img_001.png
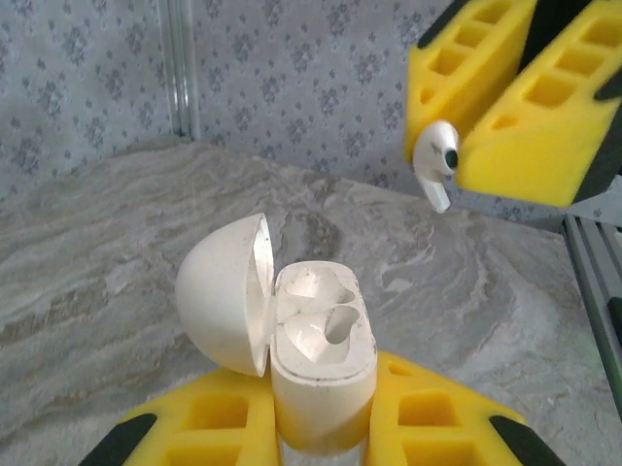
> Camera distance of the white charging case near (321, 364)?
It's 63 millimeters away.
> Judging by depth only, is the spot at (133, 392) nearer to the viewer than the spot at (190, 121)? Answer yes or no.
yes
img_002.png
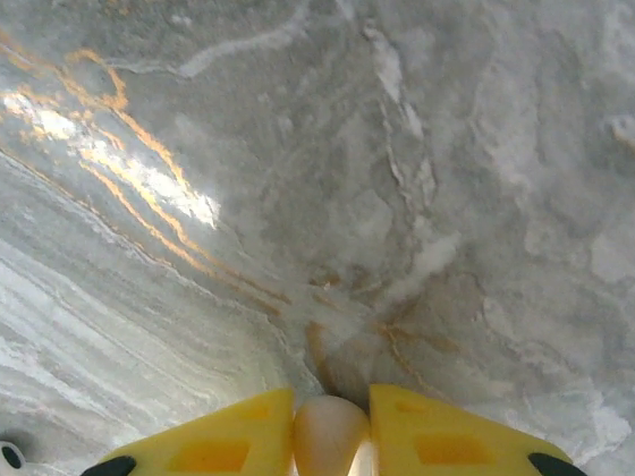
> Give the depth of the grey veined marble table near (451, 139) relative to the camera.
67 millimeters from the camera.
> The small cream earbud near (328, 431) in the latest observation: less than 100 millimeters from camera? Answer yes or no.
yes
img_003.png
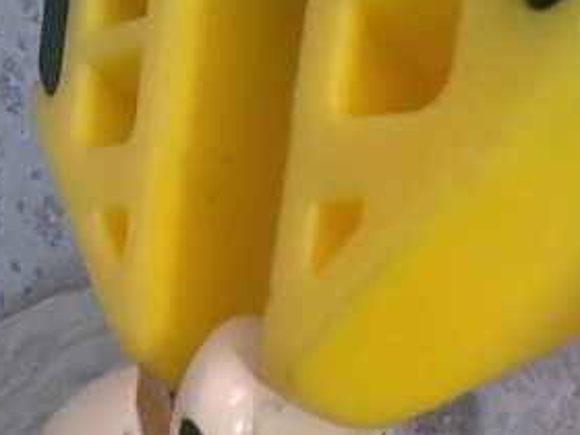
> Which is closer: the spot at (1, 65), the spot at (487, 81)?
The spot at (487, 81) is nearer the lens.
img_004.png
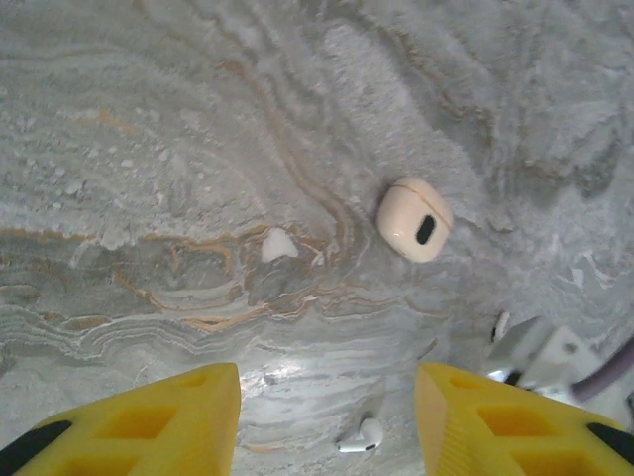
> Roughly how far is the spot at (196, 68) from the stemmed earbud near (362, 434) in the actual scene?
It comes to 236 millimeters.
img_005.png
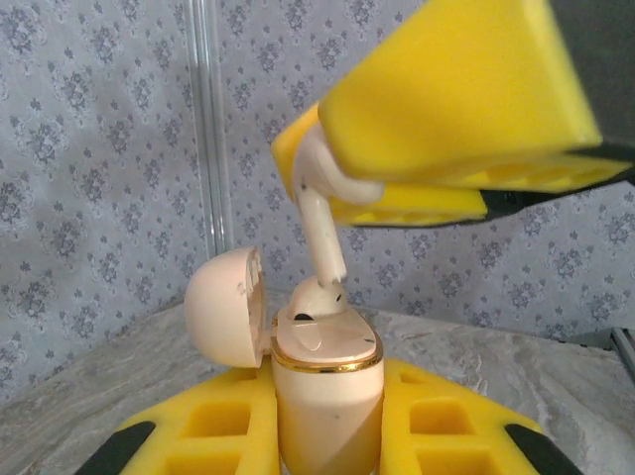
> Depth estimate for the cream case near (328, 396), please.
That's 62 millimeters.
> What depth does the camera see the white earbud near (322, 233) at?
71 millimeters or so.
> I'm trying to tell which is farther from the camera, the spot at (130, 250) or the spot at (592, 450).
The spot at (130, 250) is the more distant one.
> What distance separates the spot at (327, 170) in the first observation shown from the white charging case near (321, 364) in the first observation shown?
About 684 millimeters apart.
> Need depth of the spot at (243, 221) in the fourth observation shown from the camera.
197 millimeters or so.
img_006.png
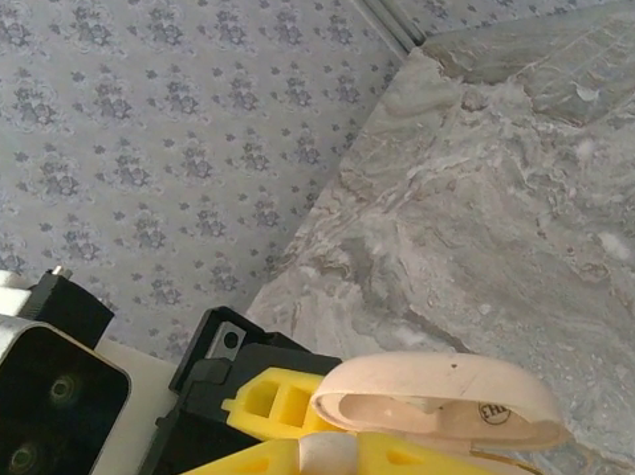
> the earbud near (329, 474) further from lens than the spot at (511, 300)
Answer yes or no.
no
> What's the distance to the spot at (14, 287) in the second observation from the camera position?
Somewhere near 86 millimeters.
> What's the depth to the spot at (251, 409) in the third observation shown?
The camera is 61 millimeters from the spot at (251, 409) in the third observation shown.
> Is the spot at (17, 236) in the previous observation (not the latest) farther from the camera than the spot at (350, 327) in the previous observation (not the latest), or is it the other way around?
The spot at (17, 236) in the previous observation (not the latest) is the more distant one.
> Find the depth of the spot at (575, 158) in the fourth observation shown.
Roughly 395 millimeters from the viewpoint.
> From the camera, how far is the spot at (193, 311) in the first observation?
It's about 67 millimeters away.
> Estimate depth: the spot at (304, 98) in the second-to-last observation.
The spot at (304, 98) in the second-to-last observation sits about 687 millimeters away.
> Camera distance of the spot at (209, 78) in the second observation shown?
The camera is 65 millimeters from the spot at (209, 78) in the second observation shown.
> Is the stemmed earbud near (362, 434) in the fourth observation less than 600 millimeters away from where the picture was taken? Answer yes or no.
yes
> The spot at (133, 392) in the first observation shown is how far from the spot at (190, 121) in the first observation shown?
About 619 millimeters.
